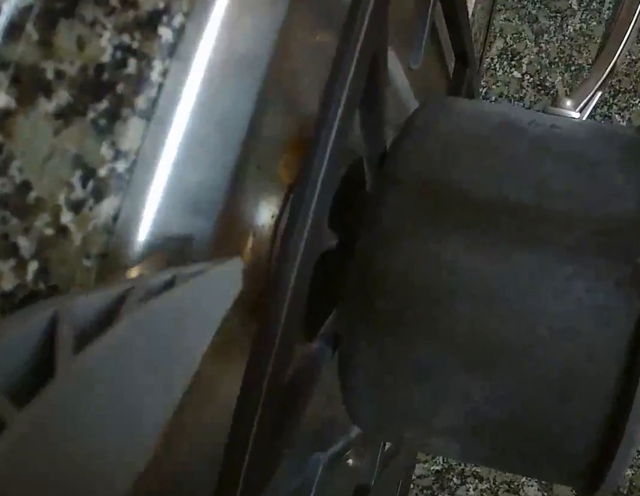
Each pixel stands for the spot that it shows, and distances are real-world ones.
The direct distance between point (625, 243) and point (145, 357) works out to 13.8 cm.
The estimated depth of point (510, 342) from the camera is 18.1 cm.
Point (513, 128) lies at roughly 20.3 cm from the camera.
